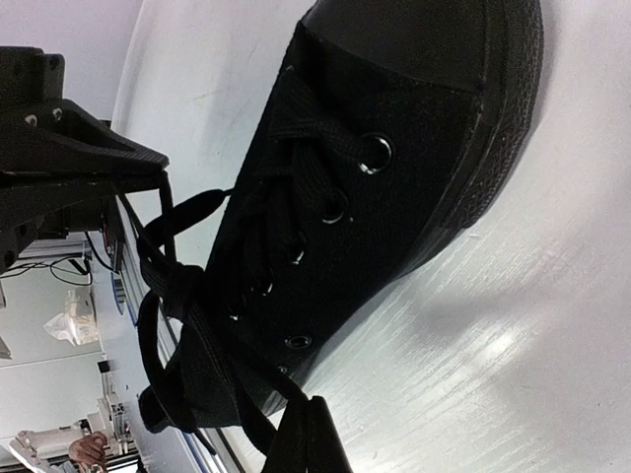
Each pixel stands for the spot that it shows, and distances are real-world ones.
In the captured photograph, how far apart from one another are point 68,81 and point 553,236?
0.63 metres

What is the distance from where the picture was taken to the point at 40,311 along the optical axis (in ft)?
3.81

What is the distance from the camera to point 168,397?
0.12 meters

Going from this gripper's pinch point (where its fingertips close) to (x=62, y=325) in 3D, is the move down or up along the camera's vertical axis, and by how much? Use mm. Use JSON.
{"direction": "down", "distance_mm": 180}

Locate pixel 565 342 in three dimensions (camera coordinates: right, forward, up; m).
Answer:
(0.076, 0.078, -0.031)

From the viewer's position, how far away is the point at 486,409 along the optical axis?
96 millimetres

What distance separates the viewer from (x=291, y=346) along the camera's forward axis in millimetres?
103

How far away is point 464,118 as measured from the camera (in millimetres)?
66

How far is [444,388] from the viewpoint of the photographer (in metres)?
0.11

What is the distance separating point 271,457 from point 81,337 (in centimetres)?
92.9

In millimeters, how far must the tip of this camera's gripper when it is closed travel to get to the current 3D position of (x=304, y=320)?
27

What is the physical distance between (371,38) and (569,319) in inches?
3.76

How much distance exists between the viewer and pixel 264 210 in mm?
99

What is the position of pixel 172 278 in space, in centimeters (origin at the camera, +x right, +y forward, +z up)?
(-4.5, 10.6, -1.4)

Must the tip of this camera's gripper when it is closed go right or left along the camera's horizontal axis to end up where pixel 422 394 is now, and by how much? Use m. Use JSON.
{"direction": "right", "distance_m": 0.041}

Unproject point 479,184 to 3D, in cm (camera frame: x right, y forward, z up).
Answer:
(4.3, 7.7, 1.3)

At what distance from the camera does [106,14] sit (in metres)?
0.38

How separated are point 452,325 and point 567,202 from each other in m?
0.06

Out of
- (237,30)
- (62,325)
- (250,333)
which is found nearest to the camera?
(250,333)

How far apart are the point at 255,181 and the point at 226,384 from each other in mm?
64

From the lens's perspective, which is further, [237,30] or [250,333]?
[237,30]

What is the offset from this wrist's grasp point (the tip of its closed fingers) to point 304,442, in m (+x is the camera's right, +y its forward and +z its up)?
(-0.003, -0.025, 0.004)

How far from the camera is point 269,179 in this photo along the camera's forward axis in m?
0.10

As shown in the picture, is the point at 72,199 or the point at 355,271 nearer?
the point at 355,271

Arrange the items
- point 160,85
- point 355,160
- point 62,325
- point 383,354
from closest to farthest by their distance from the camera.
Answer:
point 355,160
point 383,354
point 160,85
point 62,325

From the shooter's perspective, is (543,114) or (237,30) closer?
(543,114)
